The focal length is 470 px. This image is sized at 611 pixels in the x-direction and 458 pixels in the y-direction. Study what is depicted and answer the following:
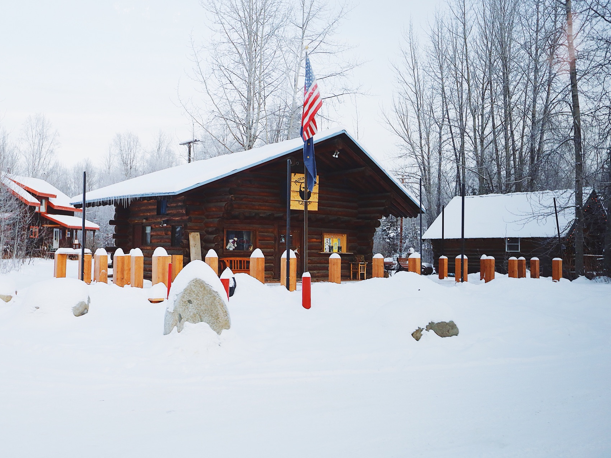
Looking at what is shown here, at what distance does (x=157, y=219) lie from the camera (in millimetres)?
16645

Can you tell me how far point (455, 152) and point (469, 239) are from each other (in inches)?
469

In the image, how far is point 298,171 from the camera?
16.5 meters

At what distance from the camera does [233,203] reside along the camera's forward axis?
15543 mm

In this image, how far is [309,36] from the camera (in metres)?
28.2

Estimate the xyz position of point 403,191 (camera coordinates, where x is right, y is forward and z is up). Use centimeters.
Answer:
(370, 1792, 139)

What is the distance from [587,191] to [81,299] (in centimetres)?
2490

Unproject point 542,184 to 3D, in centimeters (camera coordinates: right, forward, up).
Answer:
(1811, 3672, 338)

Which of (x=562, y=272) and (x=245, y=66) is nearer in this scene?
(x=562, y=272)

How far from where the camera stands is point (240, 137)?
97.7 feet

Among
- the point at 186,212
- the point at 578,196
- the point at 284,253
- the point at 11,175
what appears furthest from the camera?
the point at 11,175

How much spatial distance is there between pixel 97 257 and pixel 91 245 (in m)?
30.3

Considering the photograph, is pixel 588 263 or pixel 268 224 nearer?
pixel 268 224

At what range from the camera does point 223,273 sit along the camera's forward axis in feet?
32.1

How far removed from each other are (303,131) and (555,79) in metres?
15.1

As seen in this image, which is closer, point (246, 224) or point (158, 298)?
point (158, 298)

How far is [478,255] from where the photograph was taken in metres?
27.7

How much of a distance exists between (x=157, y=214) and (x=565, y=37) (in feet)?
53.0

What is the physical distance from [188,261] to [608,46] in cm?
1556

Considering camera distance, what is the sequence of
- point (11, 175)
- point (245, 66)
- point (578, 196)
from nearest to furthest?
point (578, 196) < point (245, 66) < point (11, 175)

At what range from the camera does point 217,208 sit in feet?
48.5

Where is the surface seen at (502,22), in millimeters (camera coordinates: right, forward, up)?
(14184, 34616, 14963)

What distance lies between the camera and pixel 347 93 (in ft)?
93.8
